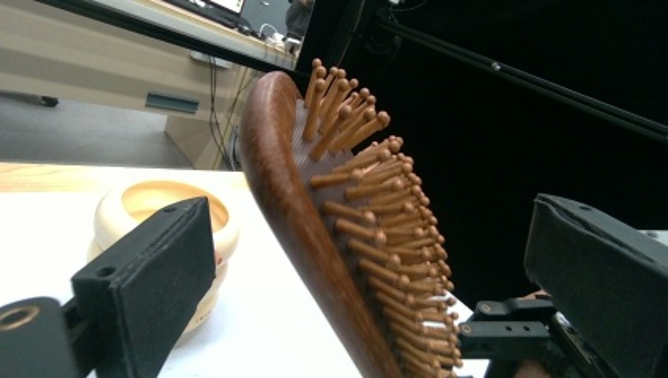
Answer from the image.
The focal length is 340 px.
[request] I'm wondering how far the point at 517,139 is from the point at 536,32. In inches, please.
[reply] 13.2 inches
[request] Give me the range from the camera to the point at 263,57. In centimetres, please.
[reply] It's 155.8 centimetres away.
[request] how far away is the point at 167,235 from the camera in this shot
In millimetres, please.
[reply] 73 millimetres from the camera.
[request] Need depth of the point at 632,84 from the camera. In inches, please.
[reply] I'd say 35.7 inches.
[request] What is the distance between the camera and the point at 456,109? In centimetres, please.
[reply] It's about 126.9 centimetres away.
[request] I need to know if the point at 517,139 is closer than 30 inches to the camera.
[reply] nope
